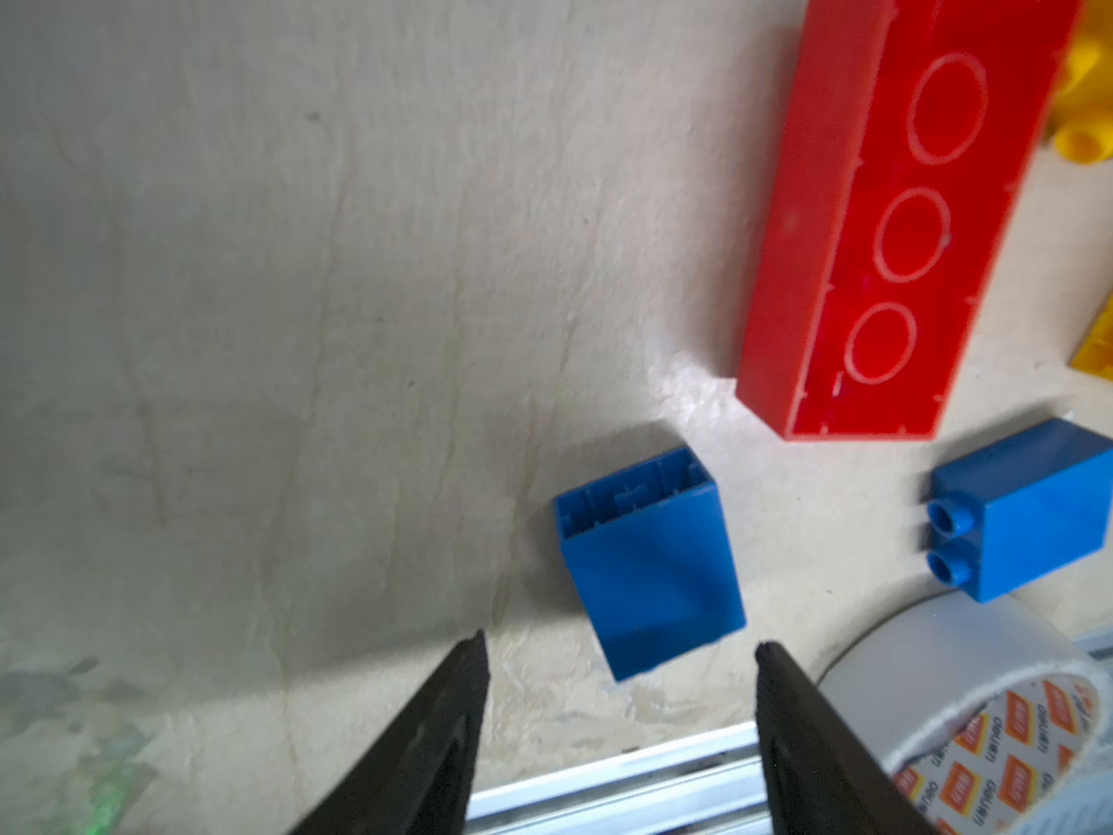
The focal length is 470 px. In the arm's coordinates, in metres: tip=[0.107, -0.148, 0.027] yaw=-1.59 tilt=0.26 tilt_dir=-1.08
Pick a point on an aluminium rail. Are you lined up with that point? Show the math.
Aluminium rail: pixel (629, 781)
Where the gripper would land: (614, 656)
Offset right in the picture ≈ 0.007 m
Offset up in the picture ≈ -0.063 m
Picture right, in the arm's axes = (cos(yaw), sin(yaw)) = (cos(-1.59), sin(-1.59)) = (-0.019, -1.000)
Picture up, in the arm's axes = (-sin(yaw), cos(yaw)) = (1.000, -0.019)
Move = offset right · picture right + offset up · picture up = 0.007 · (-0.019, -1.000) + (-0.063) · (1.000, -0.019) = (-0.063, -0.006) m
Target = tip + move = (0.107, -0.148) + (-0.063, -0.006) = (0.044, -0.154) m
Length of the move = √((-0.063)² + (-0.006)²) = 0.063 m
Lined up (within 0.02 m)? 0.063 ≥ 0.02, so no
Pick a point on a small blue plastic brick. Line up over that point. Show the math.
Small blue plastic brick: pixel (650, 564)
Where the gripper would land: (614, 656)
Offset right in the picture ≈ 0.007 m
Offset up in the picture ≈ 0.020 m
Picture right, in the arm's axes = (cos(yaw), sin(yaw)) = (cos(-1.59), sin(-1.59)) = (-0.019, -1.000)
Picture up, in the arm's axes = (-sin(yaw), cos(yaw)) = (1.000, -0.019)
Move = offset right · picture right + offset up · picture up = 0.007 · (-0.019, -1.000) + 0.020 · (1.000, -0.019) = (0.020, -0.007) m
Target = tip + move = (0.107, -0.148) + (0.020, -0.007) = (0.127, -0.155) m
Length of the move = √(0.020² + (-0.007)²) = 0.021 m
Already lined up (within 0.02 m)? 0.021 ≥ 0.02, so no
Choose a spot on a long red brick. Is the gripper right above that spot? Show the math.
Long red brick: pixel (897, 239)
Where the gripper would land: (614, 656)
Offset right in the picture ≈ 0.046 m
Offset up in the picture ≈ 0.078 m
Picture right, in the arm's axes = (cos(yaw), sin(yaw)) = (cos(-1.59), sin(-1.59)) = (-0.019, -1.000)
Picture up, in the arm's axes = (-sin(yaw), cos(yaw)) = (1.000, -0.019)
Move = offset right · picture right + offset up · picture up = 0.046 · (-0.019, -1.000) + 0.078 · (1.000, -0.019) = (0.077, -0.047) m
Target = tip + move = (0.107, -0.148) + (0.077, -0.047) = (0.184, -0.195) m
Length of the move = √(0.077² + (-0.047)²) = 0.090 m
Lined up (within 0.02 m)? 0.090 ≥ 0.02, so no
